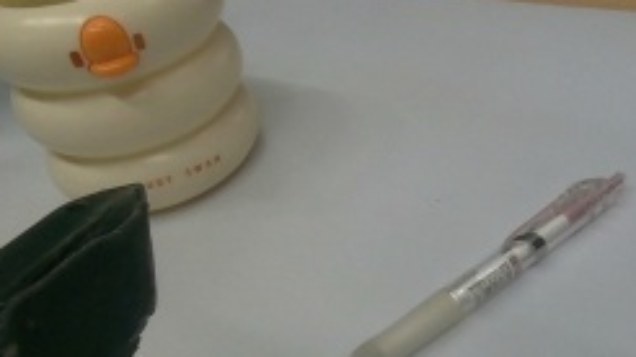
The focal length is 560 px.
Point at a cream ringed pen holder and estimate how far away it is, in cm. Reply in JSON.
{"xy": [107, 40], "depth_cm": 20.2}
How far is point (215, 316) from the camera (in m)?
0.210
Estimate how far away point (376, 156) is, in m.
0.274
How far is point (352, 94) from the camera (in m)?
0.324
